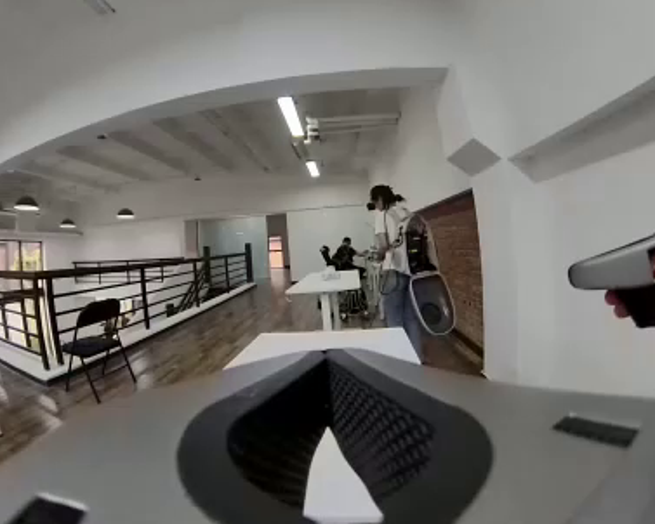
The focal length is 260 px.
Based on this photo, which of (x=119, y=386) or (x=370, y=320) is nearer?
(x=119, y=386)

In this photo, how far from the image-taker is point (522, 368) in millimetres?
1135

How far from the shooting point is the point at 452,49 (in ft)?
3.650

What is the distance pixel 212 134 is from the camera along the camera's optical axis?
3.155 m

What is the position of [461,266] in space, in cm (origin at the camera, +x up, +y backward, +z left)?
(-5.1, -200.3, -106.4)

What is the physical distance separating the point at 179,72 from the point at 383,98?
2166mm

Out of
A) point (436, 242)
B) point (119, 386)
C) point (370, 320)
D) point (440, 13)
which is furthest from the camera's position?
point (370, 320)

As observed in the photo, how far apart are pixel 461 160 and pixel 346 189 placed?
9.138 ft

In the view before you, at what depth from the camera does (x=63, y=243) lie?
286.9cm

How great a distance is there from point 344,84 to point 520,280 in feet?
4.485

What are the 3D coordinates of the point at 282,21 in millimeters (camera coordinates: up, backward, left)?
(1368, -1117, 237)

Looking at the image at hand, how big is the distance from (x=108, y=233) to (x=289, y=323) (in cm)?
307.0

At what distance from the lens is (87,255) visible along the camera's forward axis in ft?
9.917

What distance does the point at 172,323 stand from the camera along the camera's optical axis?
280.6 centimetres

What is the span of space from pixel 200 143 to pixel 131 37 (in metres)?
2.227

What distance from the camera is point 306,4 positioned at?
1.104 meters

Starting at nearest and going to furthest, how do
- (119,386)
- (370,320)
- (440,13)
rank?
1. (440,13)
2. (119,386)
3. (370,320)

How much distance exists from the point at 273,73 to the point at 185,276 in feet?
9.632

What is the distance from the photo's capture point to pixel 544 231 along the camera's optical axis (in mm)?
1082

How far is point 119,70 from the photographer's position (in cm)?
114.9

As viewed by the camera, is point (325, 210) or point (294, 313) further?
point (325, 210)

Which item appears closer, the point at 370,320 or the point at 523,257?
the point at 523,257

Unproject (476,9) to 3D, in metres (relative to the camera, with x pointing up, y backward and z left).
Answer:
(1.311, -0.929, -0.844)
